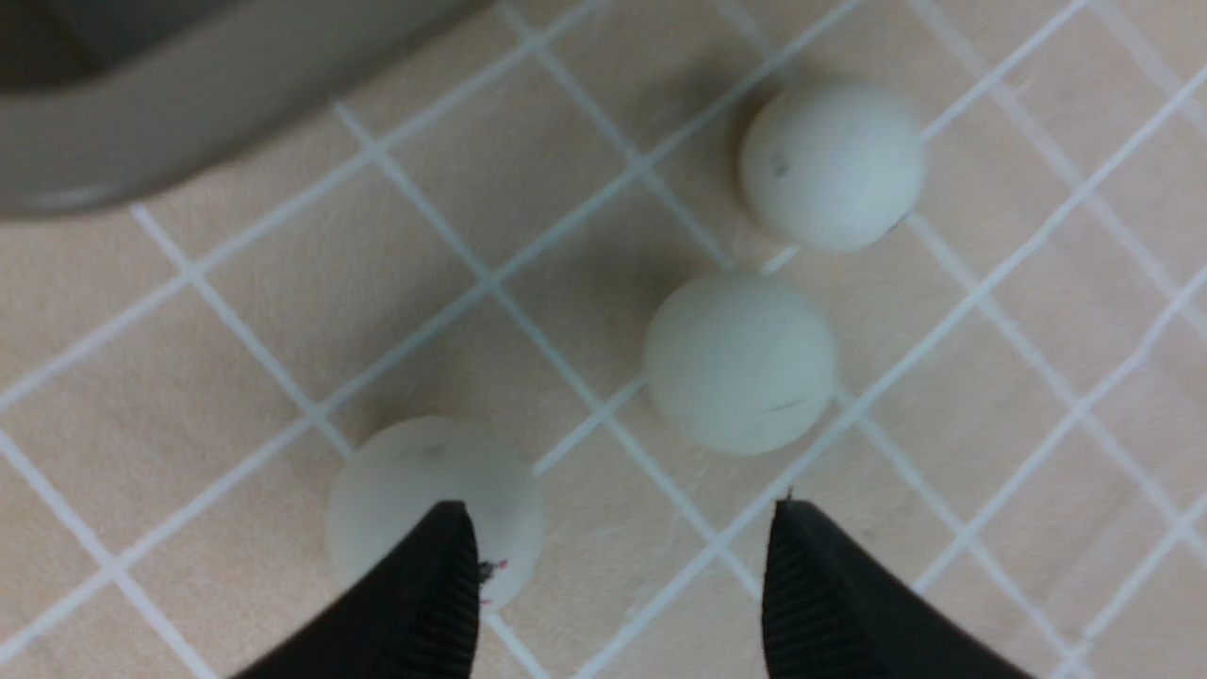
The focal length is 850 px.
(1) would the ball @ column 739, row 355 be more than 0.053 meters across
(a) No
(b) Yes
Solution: (a)
